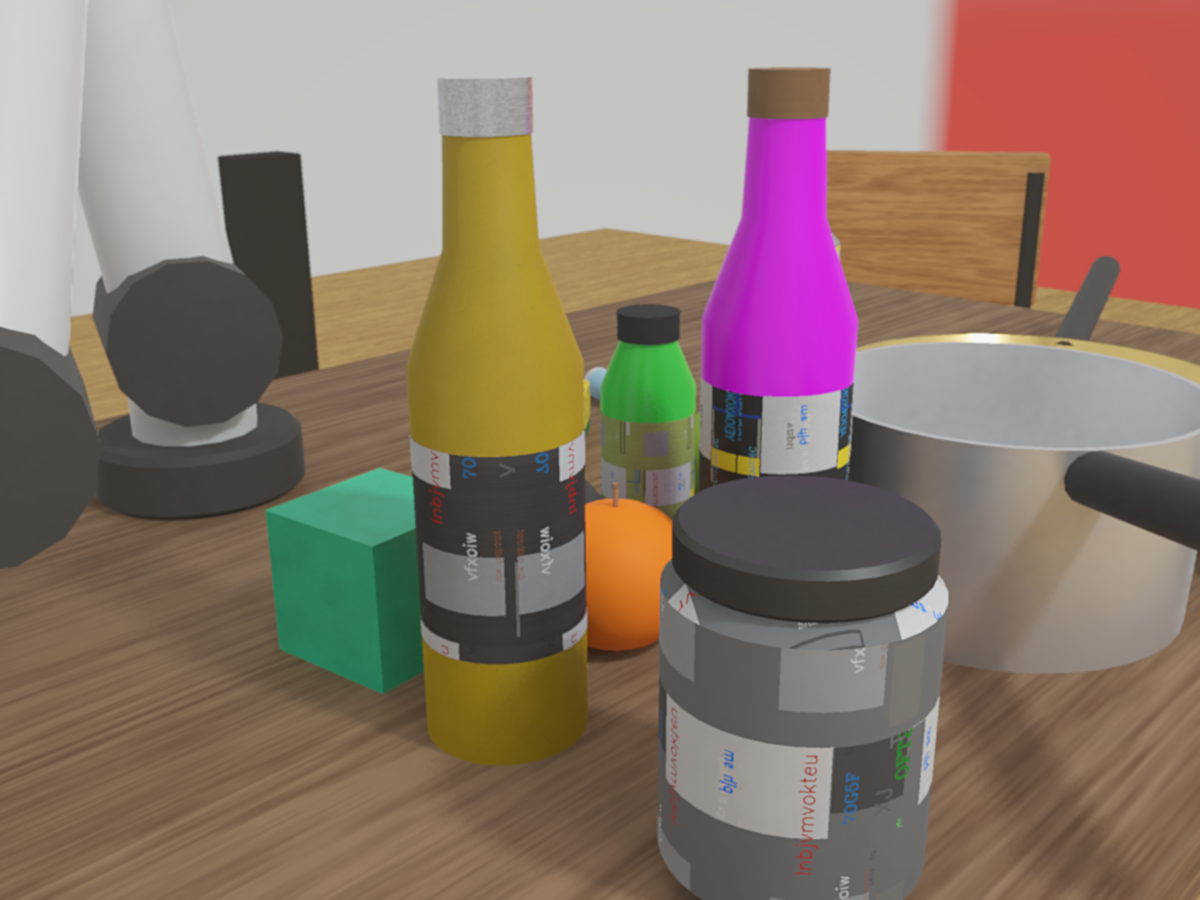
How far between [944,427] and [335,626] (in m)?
0.325

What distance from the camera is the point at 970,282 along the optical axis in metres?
2.106

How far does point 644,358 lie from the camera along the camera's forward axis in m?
0.571

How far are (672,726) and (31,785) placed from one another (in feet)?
0.757

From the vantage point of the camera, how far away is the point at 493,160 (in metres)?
0.381

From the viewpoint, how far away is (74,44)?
519 mm

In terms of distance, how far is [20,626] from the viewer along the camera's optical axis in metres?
0.538

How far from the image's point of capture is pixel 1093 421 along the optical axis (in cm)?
59.9

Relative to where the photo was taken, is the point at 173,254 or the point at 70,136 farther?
the point at 173,254

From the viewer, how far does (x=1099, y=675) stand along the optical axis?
1.606ft

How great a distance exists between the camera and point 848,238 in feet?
6.994

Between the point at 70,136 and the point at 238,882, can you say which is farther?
the point at 70,136

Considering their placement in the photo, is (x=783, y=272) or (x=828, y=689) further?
(x=783, y=272)

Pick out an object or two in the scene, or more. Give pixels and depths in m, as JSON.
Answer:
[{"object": "bottle", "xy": [497, 451], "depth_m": 0.395}, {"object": "jar", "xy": [798, 690], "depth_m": 0.321}]

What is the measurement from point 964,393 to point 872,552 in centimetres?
32.3

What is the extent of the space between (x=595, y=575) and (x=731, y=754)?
0.509 feet

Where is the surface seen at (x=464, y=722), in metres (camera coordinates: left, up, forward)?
(0.047, -0.095, 0.430)

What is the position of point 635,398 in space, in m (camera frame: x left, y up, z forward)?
(-0.016, 0.024, 0.571)
